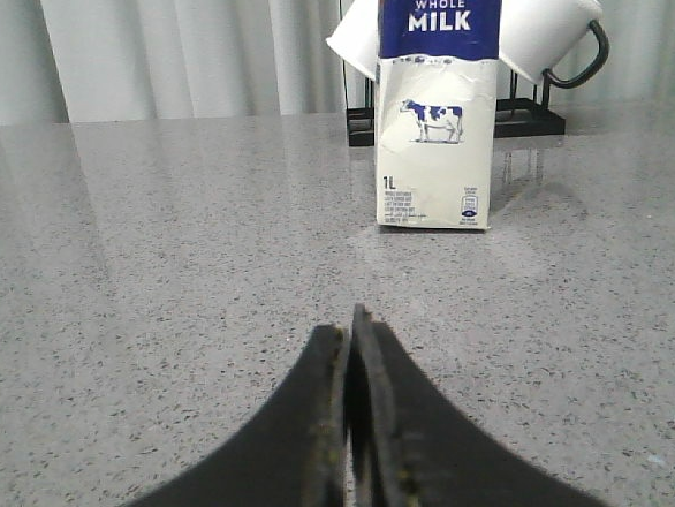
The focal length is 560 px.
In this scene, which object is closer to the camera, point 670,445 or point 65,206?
point 670,445

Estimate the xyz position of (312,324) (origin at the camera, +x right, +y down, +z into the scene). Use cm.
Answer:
(-1.3, 3.6, 28.8)

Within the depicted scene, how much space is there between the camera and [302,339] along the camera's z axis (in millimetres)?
277

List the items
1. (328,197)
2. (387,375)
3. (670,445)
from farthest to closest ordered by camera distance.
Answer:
1. (328,197)
2. (670,445)
3. (387,375)

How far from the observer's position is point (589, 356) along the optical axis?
0.250 metres

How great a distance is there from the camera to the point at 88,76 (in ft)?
2.481

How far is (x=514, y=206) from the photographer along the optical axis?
41.3 cm

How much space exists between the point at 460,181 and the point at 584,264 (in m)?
0.089

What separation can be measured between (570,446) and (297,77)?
2.099ft

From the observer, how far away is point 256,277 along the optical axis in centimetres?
33.9

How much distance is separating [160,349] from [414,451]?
22.8cm

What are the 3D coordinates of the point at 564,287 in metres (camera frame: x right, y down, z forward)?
(0.123, 0.018, 0.305)

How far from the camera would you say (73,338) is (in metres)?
0.292

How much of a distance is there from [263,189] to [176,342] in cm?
22.7

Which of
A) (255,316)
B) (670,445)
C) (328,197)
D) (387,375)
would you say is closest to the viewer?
(387,375)

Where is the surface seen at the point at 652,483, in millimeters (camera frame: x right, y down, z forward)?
(104, 76, 189)

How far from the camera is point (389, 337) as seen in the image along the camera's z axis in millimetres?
113

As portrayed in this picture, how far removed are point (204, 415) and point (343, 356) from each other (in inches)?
5.79

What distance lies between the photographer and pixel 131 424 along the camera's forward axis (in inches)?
9.14

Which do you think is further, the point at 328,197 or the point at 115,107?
the point at 115,107

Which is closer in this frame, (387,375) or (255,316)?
(387,375)

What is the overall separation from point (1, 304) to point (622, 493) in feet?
1.059

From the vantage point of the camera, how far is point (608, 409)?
0.220m
